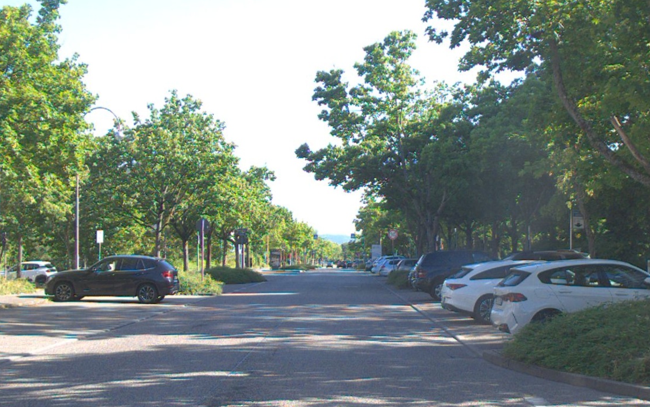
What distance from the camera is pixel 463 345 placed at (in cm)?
1755

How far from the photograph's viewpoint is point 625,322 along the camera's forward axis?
12.7m

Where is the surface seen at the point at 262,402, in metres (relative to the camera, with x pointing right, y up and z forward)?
(-0.68, -2.06, 10.25)

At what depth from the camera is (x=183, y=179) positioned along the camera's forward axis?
207 feet

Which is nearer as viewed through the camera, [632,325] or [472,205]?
[632,325]

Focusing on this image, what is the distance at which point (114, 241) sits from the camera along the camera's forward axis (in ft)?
205

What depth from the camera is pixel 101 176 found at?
59519mm

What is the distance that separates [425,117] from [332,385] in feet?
144

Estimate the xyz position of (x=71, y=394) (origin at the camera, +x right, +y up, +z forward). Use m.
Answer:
(-2.93, -2.11, 11.06)

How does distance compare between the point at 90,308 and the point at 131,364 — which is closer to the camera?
the point at 131,364

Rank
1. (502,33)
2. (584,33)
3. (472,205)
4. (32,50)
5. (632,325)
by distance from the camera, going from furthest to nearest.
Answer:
1. (472,205)
2. (32,50)
3. (502,33)
4. (584,33)
5. (632,325)

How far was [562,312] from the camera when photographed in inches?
576

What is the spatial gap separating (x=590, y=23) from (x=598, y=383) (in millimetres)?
5222

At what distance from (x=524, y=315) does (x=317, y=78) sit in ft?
112

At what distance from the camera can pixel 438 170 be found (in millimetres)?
49481

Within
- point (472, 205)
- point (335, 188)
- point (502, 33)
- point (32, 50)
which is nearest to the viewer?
point (502, 33)

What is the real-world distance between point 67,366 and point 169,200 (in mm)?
48562

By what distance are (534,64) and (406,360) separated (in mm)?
4939

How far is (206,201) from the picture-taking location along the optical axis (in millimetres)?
65207

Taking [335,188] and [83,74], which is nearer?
[83,74]

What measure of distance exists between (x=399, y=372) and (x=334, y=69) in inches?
1466

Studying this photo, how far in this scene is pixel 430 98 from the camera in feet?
182

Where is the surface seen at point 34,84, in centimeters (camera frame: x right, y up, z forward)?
(-876, 341, 2929)
